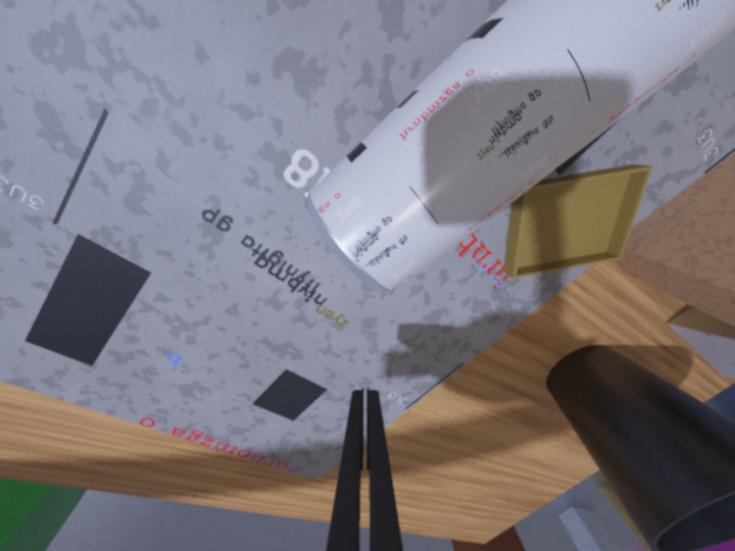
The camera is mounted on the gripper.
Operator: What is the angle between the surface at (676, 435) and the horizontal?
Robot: 83 degrees
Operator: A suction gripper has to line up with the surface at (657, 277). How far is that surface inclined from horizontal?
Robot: 90 degrees
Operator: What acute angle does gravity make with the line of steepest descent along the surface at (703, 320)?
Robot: 37 degrees
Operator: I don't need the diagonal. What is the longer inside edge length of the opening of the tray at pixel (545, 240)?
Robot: 6 cm
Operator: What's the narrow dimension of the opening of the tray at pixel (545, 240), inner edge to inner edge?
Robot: 5 cm
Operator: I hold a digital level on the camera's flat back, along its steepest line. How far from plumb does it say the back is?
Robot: 62 degrees
